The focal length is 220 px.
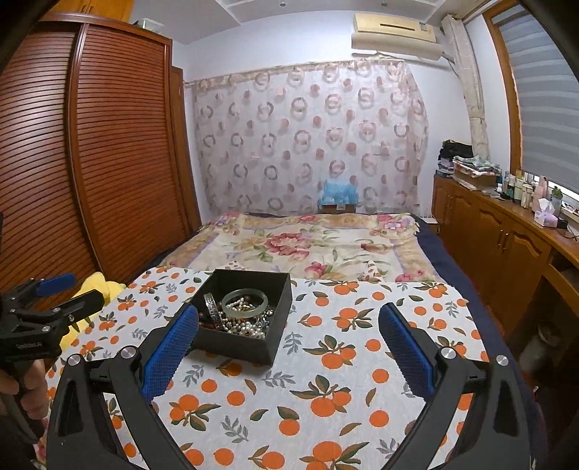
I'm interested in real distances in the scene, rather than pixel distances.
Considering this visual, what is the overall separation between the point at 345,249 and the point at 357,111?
143.3cm

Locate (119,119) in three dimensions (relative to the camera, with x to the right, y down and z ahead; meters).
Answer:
(-0.824, -0.607, 0.727)

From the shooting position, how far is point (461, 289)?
67.6cm

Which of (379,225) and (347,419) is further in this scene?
(379,225)

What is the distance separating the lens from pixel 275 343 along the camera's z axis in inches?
10.27

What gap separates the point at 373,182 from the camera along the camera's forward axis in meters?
1.949

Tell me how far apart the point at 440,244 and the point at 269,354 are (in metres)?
1.162

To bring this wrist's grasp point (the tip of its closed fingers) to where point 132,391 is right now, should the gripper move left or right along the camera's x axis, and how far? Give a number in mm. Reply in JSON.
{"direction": "left", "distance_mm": 49}

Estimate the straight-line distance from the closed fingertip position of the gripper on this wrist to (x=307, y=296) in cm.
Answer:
24.0

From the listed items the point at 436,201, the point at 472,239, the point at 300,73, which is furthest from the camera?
the point at 436,201

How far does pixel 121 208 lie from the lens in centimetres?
83.9

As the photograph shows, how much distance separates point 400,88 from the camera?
1494mm

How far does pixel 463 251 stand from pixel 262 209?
1926 mm

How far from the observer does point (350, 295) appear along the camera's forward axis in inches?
13.74

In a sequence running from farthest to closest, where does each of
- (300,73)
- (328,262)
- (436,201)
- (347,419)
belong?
(436,201)
(300,73)
(328,262)
(347,419)

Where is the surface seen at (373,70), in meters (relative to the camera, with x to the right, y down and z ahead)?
(0.785, -1.597, 1.480)

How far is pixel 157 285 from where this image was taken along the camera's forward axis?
42.0 centimetres

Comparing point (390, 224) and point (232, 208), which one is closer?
point (390, 224)

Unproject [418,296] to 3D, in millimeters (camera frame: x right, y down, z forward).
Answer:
(217, 89, 321)

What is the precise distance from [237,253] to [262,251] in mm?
132

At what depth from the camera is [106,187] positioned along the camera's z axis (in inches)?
28.96

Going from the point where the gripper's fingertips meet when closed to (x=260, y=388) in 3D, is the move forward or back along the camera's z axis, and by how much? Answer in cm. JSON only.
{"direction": "forward", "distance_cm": 9.0}

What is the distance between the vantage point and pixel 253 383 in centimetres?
22.7

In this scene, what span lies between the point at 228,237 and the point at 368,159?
145.6cm

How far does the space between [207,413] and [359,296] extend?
28.3 centimetres

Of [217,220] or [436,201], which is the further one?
[436,201]

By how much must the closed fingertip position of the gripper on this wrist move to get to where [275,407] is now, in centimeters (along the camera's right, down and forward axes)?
(-1.6, 14.3, 6.6)
